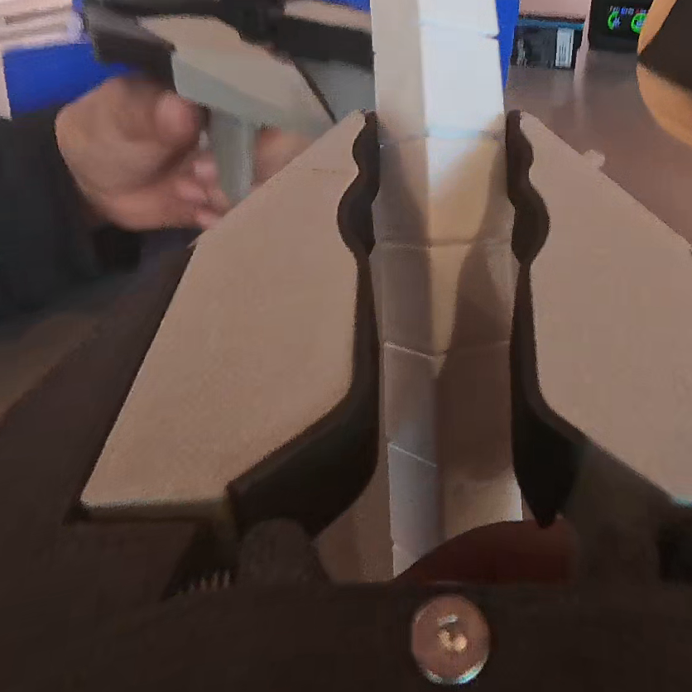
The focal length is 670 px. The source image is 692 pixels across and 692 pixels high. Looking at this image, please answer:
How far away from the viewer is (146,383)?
0.267 ft

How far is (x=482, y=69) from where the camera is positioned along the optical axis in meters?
0.121

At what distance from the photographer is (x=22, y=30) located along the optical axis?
61.4 cm

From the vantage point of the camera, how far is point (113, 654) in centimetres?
5.9

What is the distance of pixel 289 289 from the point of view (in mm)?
90

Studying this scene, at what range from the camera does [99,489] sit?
73 mm

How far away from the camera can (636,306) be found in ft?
0.268

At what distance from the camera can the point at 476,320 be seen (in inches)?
5.08

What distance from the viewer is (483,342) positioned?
0.130m
